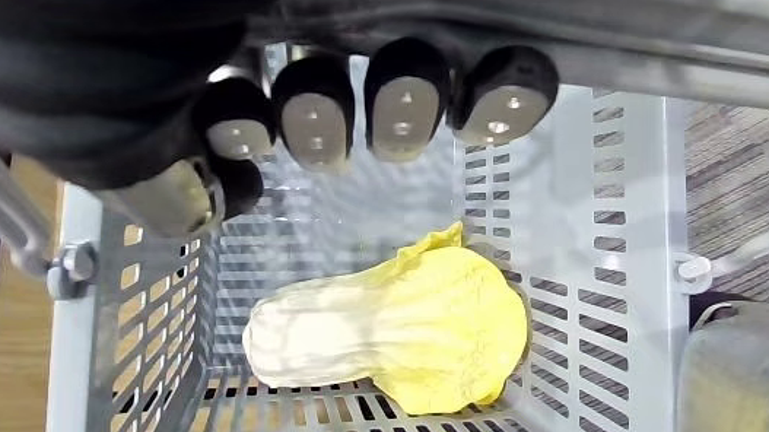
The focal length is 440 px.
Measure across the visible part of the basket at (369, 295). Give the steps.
Actual size ≈ 23.3 cm
Edges: (85, 295), (683, 295)
Size in pixels = 683 - 85 = 598 px
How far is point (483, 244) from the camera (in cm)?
33.0
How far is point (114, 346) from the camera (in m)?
0.168
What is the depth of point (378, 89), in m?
0.081
